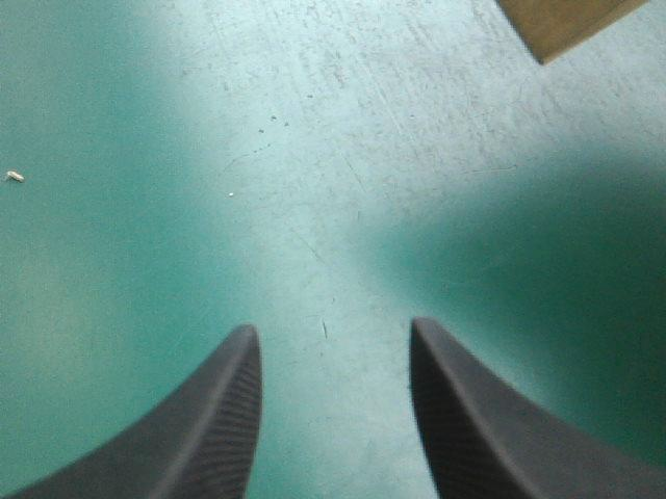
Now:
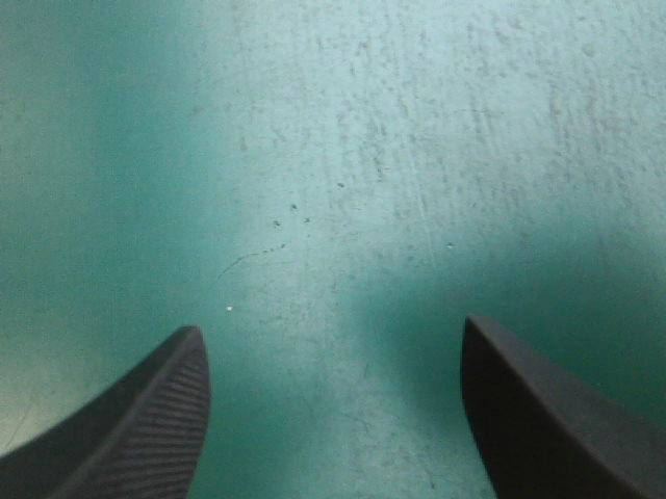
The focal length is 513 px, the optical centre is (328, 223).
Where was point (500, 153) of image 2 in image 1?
[439, 49]
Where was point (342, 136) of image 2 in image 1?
[305, 65]
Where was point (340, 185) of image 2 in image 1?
[310, 96]
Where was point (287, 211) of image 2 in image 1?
[269, 122]
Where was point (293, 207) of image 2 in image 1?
[273, 118]
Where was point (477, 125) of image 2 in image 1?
[415, 36]
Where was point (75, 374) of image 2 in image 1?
[110, 261]
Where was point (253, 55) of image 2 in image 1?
[224, 32]
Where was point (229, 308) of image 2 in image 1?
[231, 194]
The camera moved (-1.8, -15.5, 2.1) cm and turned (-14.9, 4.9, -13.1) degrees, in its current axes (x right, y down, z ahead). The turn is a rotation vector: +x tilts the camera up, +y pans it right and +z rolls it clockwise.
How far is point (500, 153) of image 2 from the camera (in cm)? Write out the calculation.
Same point in image 1: (439, 49)
Lens distortion: small
With the camera's turn undone = (439, 49) rotated by (14.9, -4.9, 13.1) degrees = (461, -82)
Parallax in y = -82 - 153 = -235 px
Pixels from centre = -82 - 223 = -305 px
Depth = (focal length × move down - pixels from centre × move ahead) / parallax = (513 × (-15.5) - (-305) × 2.1) / (-235) = (-7951.5 - (-640.5)) / (-235) = -7311 / (-235) = 31.1 cm
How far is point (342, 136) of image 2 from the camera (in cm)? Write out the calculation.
Same point in image 1: (305, 65)
Lens distortion: small
With the camera's turn undone = (305, 65) rotated by (14.9, -4.9, 13.1) degrees = (313, -105)
Parallax in y = -105 - 136 = -241 px
Pixels from centre = -105 - 223 = -328 px
Depth = (focal length × move down - pixels from centre × move ahead) / parallax = (513 × (-15.5) - (-328) × 2.1) / (-241) = (-7951.5 - (-688.8)) / (-241) = -7262.7 / (-241) = 30.1 cm
